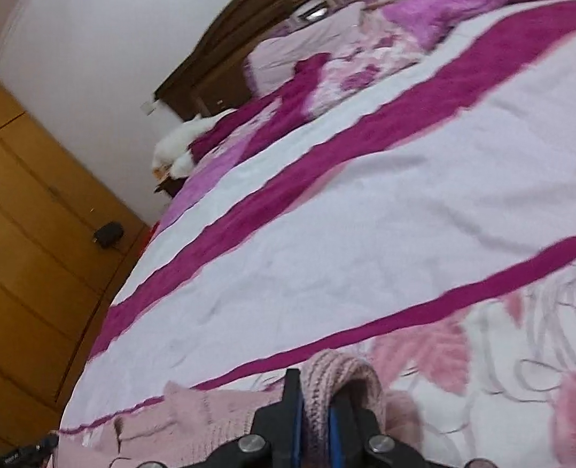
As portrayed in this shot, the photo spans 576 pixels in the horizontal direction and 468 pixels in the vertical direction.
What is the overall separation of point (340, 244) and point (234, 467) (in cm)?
21.4

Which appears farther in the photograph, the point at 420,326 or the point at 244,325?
the point at 244,325

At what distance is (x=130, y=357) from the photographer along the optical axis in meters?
0.433

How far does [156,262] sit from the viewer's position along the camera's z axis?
762 mm

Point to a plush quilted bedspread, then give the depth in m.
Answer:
(376,186), 0.280 m

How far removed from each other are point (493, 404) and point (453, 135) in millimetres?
224

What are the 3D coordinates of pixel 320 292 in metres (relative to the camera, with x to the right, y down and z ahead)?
(0.024, 0.044, 0.242)

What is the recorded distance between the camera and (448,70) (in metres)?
0.367

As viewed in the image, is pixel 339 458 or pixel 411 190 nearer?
pixel 339 458

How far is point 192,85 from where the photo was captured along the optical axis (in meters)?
1.790

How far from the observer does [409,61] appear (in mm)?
500

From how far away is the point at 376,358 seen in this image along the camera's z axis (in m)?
0.167

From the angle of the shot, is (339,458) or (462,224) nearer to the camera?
(339,458)

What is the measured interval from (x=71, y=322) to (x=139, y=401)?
5.874 feet

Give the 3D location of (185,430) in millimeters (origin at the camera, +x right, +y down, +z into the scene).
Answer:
(-89, 158, 227)

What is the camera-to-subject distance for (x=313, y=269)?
0.267 meters

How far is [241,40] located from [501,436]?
6.346ft

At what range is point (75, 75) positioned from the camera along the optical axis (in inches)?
70.84
